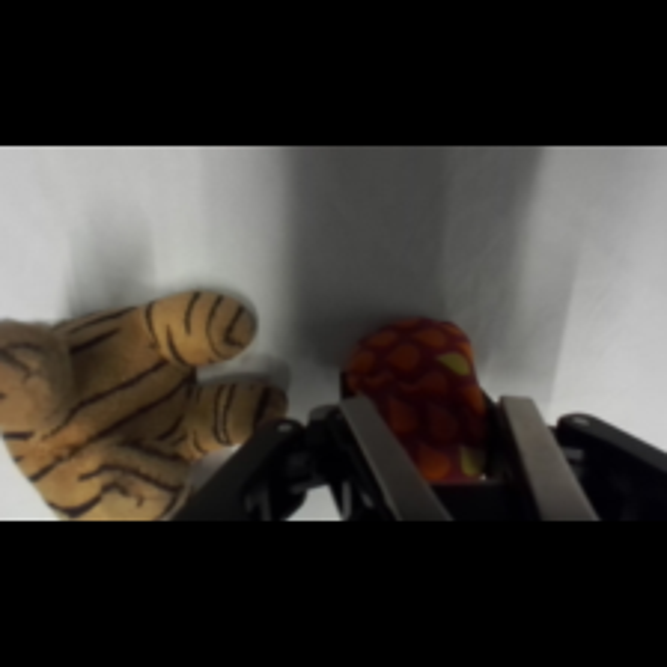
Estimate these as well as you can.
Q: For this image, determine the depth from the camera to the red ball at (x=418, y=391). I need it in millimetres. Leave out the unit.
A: 122
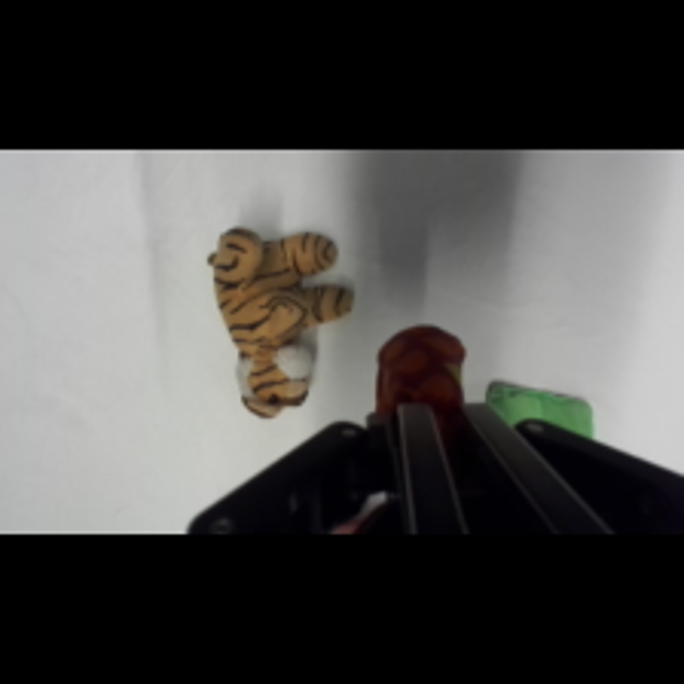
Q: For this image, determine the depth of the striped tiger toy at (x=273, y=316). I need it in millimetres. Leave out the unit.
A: 239
